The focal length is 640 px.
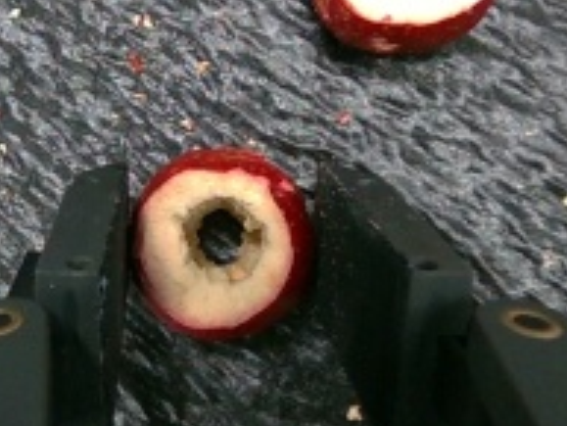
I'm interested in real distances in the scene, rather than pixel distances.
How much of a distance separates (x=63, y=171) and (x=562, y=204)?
0.088m

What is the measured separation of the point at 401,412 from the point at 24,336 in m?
0.042

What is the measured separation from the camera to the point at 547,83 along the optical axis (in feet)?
0.379

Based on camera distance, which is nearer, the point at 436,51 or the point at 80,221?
the point at 80,221

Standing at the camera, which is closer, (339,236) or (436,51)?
(339,236)

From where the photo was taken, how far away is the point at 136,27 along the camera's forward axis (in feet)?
0.387

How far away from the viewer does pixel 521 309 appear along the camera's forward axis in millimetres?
72

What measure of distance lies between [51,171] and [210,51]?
0.038 m

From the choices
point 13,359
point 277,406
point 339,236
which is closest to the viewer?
point 13,359

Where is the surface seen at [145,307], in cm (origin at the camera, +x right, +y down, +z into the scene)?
(-2.6, 1.7, 11.7)

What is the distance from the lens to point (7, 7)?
117mm

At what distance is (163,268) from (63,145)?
0.148 ft

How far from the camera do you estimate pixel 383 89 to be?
0.117 m

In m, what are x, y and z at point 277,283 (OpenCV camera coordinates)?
(-0.001, 0.009, 0.087)

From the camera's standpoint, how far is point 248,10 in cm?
11.8

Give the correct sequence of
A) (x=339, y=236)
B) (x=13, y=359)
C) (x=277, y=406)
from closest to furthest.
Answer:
(x=13, y=359) → (x=339, y=236) → (x=277, y=406)

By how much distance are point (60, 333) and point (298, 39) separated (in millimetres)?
73

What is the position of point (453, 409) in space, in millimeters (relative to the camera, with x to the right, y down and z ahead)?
(17, 20, 73)

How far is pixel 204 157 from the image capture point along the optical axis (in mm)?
87

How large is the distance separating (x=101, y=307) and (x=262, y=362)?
0.173 feet

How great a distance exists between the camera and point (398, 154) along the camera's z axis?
117mm

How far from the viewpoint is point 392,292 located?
0.075 m

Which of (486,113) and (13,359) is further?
(486,113)
